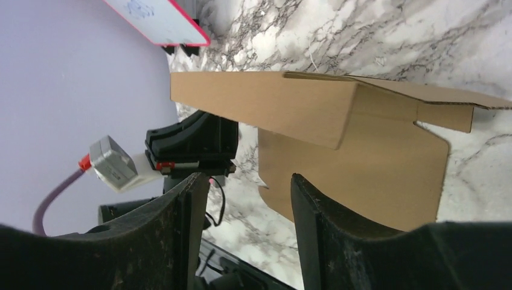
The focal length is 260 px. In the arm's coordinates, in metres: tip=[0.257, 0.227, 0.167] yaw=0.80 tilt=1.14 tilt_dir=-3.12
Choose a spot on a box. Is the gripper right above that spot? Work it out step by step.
Box: at (352, 133)
Going straight down, the gripper lands at: (395, 149)
Gap right in the picture ≈ -0.043 m
Gap up in the picture ≈ 0.010 m
Picture right, in the arm's axes = (cos(yaw), sin(yaw)) = (cos(0.80), sin(0.80)) = (0.697, 0.717)
Picture up, in the arm's axes = (-sin(yaw), cos(yaw)) = (-0.717, 0.697)
Move = gap right × picture right + gap up × picture up = -0.043 × (0.697, 0.717) + 0.010 × (-0.717, 0.697) = (-0.037, -0.024) m
New position = tip + move = (0.257, 0.227) + (-0.037, -0.024) = (0.220, 0.203) m
Length of the move = √((-0.037)² + (-0.024)²) = 0.044 m
Lined up (within 0.02 m)? 0.044 ≥ 0.02, so no
